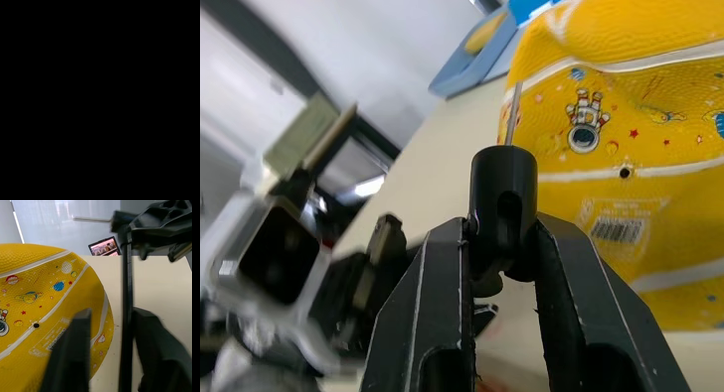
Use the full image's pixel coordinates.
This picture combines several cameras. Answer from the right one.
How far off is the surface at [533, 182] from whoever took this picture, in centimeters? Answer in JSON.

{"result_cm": 9.6}

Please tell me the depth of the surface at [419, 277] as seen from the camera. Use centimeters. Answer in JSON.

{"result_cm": 7.3}

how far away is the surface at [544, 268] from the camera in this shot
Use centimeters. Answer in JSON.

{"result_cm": 8.2}

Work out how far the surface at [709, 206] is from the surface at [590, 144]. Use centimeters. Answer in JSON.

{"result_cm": 7.8}

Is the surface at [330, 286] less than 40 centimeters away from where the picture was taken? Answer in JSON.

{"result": true}

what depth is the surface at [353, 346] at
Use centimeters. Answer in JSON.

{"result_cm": 19.7}

